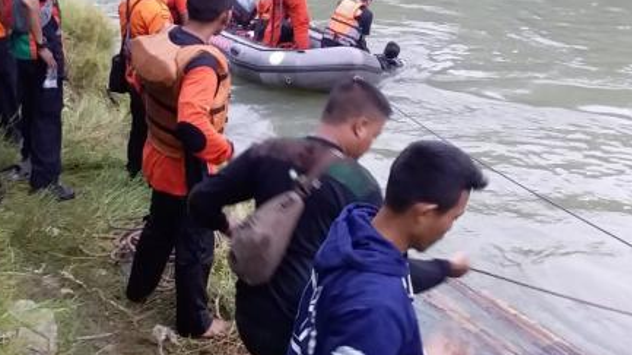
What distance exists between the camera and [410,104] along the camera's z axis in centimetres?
1021

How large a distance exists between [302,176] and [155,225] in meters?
1.38

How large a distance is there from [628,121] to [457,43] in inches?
156

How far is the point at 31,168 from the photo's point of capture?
16.7ft

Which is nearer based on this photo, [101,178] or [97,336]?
[97,336]

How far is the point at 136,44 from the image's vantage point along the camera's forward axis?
3.62m

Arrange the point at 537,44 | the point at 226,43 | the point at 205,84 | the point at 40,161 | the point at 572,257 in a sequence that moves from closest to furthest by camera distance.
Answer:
the point at 205,84, the point at 40,161, the point at 572,257, the point at 226,43, the point at 537,44

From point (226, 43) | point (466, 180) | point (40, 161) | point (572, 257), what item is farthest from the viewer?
point (226, 43)

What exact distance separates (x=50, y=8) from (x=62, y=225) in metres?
1.28

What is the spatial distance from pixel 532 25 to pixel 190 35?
39.2 feet

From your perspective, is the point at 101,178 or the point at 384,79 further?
the point at 384,79

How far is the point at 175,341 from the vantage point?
390cm

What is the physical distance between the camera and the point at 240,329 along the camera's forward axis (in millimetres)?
3025

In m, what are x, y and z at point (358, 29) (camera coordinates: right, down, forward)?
(0.49, -1.72, 10.43)

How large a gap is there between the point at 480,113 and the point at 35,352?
24.6 feet

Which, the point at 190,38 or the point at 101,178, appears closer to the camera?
the point at 190,38

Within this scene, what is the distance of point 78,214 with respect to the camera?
4.66 m

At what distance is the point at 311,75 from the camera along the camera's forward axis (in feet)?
32.4

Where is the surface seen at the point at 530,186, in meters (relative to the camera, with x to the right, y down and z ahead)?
(1.87, 0.07, 7.90)

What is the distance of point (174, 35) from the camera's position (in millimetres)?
3628

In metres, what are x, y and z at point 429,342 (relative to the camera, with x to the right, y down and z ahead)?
(0.32, 0.47, 2.57)

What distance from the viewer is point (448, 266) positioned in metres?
2.78

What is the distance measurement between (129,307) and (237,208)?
1.41 m
